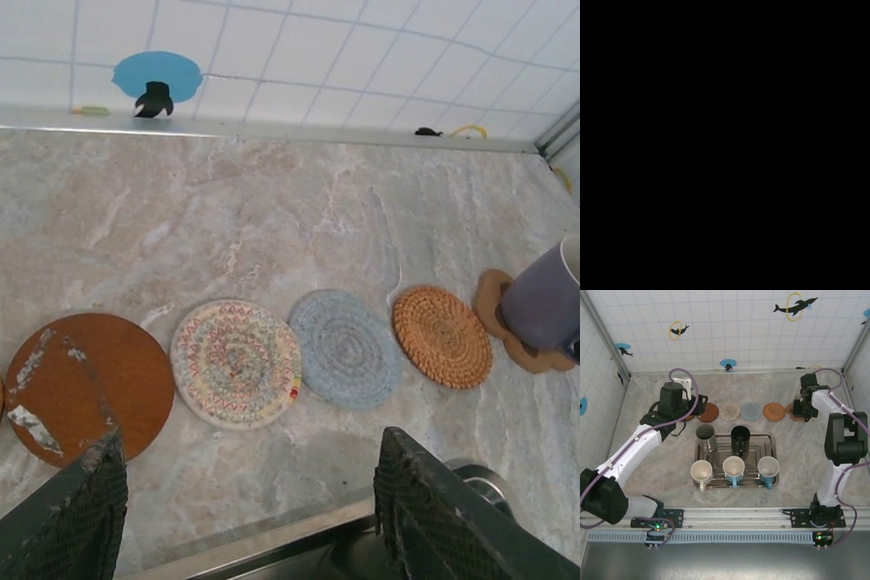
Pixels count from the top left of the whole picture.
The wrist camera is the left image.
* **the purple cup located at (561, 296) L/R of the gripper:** right
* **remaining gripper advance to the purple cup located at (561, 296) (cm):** 30.1
